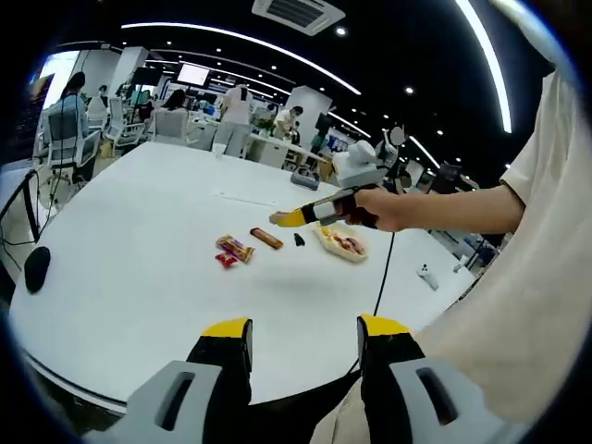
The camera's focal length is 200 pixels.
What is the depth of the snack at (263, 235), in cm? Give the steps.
True size: about 8.2 cm
Endpoints: (252, 229), (281, 246)
Size in the image = sqrt((281 - 252)^2 + (246 - 229)^2) = 34 px
Depth = focal length * true size / size in the image = 200 * 8.2 / 34 = 48.2 cm
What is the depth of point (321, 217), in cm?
32.6
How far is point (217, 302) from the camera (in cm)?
26.6
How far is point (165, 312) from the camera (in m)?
0.20
